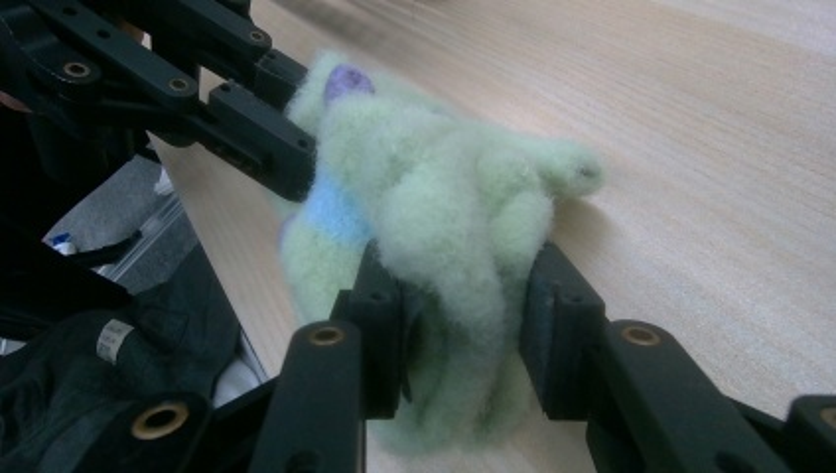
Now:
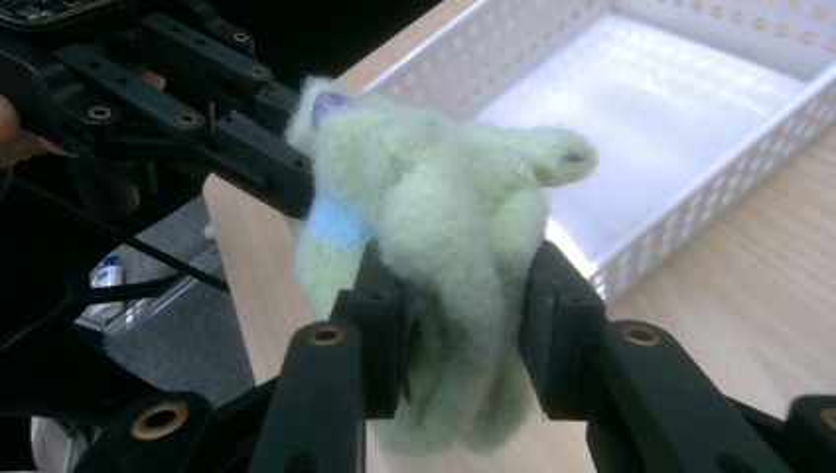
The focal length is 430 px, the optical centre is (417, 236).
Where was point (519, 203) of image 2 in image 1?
moved
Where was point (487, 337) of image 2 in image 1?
moved
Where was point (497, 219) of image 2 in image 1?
moved
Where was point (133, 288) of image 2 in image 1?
[89, 255]
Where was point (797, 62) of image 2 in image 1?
out of view
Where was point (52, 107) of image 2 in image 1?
moved
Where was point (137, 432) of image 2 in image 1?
on the gripper
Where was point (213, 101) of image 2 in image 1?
moved
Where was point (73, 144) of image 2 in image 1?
moved
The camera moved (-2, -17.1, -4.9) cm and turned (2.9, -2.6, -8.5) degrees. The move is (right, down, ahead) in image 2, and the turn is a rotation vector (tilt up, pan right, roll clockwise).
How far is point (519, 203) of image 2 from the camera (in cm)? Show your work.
Match in image 1: it moved, so can't triangulate
Estimated depth ~ 8.3 cm
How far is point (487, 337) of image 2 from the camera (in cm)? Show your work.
Match in image 1: it moved, so can't triangulate
Estimated depth ~ 8.0 cm
